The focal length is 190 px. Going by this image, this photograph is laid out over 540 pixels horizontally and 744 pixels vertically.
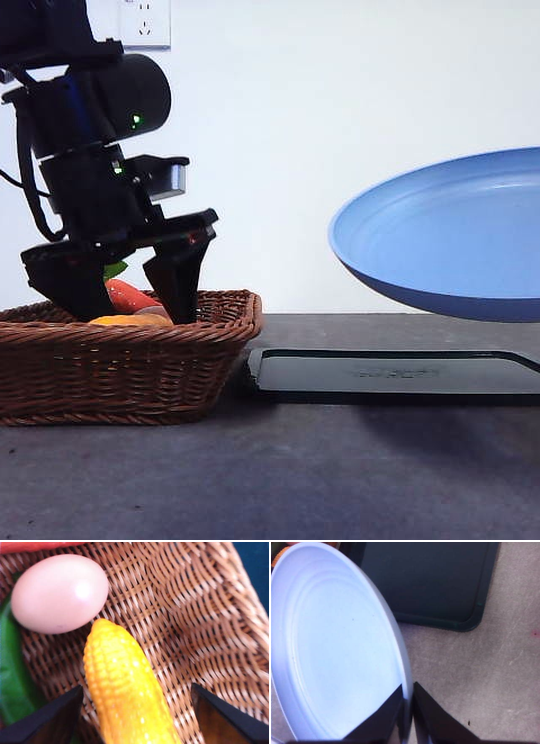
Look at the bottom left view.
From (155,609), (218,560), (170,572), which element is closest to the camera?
(218,560)

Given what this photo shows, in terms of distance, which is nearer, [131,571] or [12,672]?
[12,672]

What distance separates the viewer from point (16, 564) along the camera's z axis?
0.14 m

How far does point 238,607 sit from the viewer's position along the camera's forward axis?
11.2cm

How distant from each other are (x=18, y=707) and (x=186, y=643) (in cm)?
12.2

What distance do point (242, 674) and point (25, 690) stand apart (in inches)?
5.40

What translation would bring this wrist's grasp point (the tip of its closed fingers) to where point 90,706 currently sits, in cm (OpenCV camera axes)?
(-3.9, 2.1, 3.1)

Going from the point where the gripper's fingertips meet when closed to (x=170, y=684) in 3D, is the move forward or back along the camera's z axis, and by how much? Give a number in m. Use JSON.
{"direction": "forward", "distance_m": 0.039}

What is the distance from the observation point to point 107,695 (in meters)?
0.11

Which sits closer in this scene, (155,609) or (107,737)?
(107,737)

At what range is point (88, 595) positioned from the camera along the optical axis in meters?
0.11

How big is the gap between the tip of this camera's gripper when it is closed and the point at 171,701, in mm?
52

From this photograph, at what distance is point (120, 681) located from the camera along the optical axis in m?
0.11

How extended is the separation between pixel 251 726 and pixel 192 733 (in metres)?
0.10

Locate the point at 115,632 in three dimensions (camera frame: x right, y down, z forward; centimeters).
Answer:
(-1.4, -0.6, 11.6)

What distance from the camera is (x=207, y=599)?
0.12m

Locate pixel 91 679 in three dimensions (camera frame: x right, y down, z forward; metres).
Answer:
(-0.028, 0.022, 0.115)

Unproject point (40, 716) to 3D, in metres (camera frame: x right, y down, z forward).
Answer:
(-0.042, 0.032, 0.083)

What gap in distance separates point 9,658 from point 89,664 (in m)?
0.05

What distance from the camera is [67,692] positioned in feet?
0.35

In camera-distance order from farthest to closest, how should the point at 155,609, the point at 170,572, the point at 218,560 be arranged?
the point at 155,609
the point at 170,572
the point at 218,560

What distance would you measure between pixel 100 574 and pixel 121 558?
4.7 centimetres

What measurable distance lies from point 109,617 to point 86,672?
2.10 inches

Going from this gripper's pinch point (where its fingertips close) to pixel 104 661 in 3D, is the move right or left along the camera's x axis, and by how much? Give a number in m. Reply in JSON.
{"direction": "left", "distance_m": 0.020}

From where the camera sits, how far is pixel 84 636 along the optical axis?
0.15 metres

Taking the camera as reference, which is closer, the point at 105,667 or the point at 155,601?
the point at 105,667

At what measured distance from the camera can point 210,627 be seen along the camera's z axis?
5.10 inches
